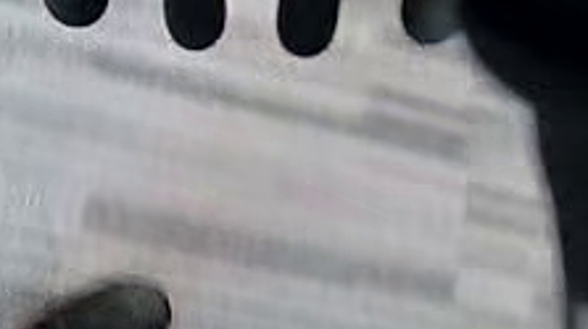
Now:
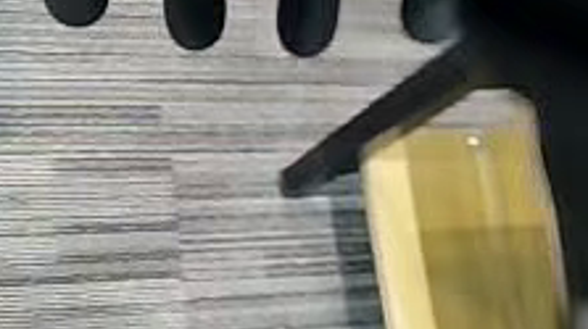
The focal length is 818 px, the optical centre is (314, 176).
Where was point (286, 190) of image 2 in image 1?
hidden
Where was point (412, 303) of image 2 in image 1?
out of view
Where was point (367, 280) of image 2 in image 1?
out of view
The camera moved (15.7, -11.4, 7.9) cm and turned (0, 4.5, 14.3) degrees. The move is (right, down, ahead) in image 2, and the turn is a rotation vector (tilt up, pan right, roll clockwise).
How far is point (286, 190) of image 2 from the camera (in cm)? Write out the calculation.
Match in image 1: hidden, so can't triangulate
Depth ≈ 66.3 cm
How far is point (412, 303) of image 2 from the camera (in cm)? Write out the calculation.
Match in image 1: out of view, so can't triangulate
Depth ≈ 56.9 cm
